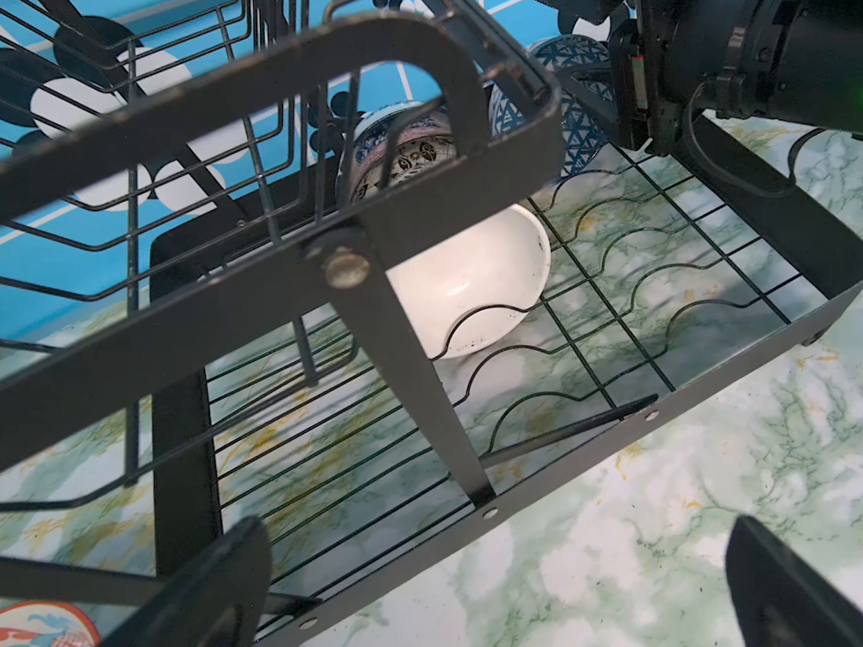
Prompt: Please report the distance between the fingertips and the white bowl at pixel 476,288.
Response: 25.1 cm

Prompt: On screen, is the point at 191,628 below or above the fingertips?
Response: below

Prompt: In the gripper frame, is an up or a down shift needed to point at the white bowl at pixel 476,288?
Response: down

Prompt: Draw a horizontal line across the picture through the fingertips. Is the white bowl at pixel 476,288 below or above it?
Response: above

